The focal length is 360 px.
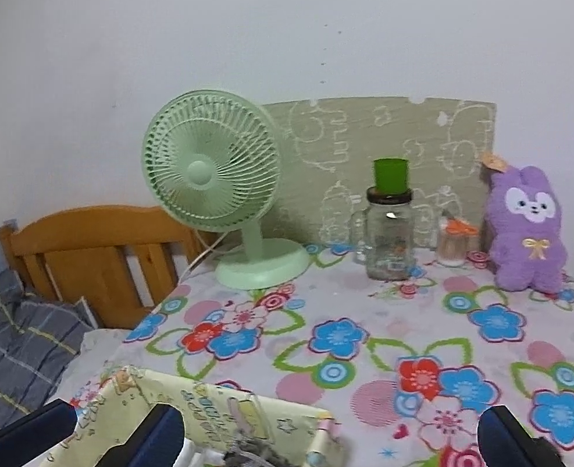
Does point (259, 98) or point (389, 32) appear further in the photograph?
point (259, 98)

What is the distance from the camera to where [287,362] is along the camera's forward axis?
1.318 ft

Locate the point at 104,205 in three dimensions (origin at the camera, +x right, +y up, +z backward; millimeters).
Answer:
(-468, 91, -838)

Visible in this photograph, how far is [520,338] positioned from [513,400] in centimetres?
11.4

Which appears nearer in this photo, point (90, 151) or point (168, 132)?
point (168, 132)

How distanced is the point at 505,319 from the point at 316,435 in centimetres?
35.1

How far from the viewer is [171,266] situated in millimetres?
844

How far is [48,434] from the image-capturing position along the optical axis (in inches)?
4.53

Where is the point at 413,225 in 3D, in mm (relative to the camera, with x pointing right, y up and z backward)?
(189, 17, -519)

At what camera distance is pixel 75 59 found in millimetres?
722

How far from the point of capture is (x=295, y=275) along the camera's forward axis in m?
0.600

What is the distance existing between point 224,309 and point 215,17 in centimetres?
55.0

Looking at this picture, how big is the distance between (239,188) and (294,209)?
0.794 ft

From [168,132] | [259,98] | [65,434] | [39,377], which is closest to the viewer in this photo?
[65,434]

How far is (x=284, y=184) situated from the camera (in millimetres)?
699

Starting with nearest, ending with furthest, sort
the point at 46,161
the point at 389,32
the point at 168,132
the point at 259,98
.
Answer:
the point at 168,132 → the point at 389,32 → the point at 259,98 → the point at 46,161

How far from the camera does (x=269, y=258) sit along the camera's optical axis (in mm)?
628

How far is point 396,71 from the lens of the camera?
0.555 m

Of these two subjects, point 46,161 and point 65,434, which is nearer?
point 65,434

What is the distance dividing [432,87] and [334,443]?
0.563m

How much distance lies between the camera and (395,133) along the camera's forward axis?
59.7 centimetres

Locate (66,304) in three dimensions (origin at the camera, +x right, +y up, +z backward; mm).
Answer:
(-684, -178, -935)

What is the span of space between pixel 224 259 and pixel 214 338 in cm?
21.2
